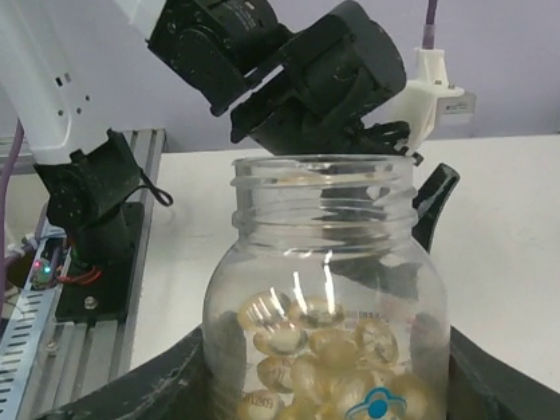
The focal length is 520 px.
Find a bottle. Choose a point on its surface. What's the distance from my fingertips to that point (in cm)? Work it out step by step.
Where the fingertips would meet: pixel (329, 320), depth ≈ 14.9 cm
Bottle: pixel (327, 329), depth ≈ 8.7 cm
Ahead = object depth − fingertip depth = 8.7 − 14.9 = -6.2 cm
Right of the fingertips ≈ 0.0 cm
Down from the fingertips ≈ -0.6 cm
Distance = √(ahead² + right² + down²) = √((-6.2)² + 0.0² + (-0.6)²) = 6.2 cm
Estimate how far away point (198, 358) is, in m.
0.11
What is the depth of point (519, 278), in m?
0.60
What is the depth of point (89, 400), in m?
0.09
